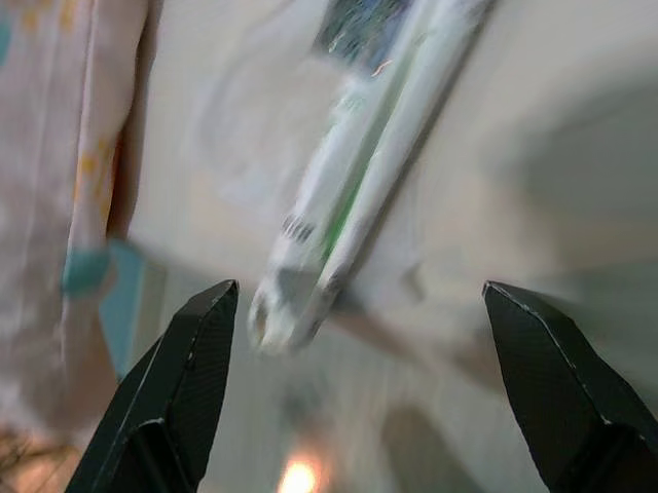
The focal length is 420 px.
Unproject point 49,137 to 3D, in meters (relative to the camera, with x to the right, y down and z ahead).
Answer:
(-0.156, -0.058, 0.232)

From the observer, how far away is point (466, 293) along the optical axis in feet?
0.388

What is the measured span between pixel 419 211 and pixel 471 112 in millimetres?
30

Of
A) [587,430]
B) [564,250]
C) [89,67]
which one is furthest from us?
[89,67]

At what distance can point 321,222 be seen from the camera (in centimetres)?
12.6

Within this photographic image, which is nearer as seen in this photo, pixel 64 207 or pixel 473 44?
pixel 473 44

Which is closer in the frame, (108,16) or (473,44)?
(473,44)

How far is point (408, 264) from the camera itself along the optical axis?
0.127 metres

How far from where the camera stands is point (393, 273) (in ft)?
0.423

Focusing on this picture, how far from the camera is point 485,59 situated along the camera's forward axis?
0.104 m

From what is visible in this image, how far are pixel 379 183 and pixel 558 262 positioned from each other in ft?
0.164

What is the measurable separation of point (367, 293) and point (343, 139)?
1.92 inches

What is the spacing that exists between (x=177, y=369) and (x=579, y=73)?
103 millimetres

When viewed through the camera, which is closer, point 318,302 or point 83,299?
point 318,302

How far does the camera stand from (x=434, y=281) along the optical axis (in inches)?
4.85

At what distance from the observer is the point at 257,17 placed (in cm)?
15.5

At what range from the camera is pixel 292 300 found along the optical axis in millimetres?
132

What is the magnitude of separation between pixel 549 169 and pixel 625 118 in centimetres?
1.7

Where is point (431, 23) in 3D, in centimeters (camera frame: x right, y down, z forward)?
(2.6, -5.6, 10.5)

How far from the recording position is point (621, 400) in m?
0.069

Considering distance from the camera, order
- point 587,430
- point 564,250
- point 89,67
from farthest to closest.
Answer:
point 89,67 > point 564,250 > point 587,430

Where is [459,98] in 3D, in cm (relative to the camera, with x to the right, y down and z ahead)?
(3.4, -3.8, 10.9)
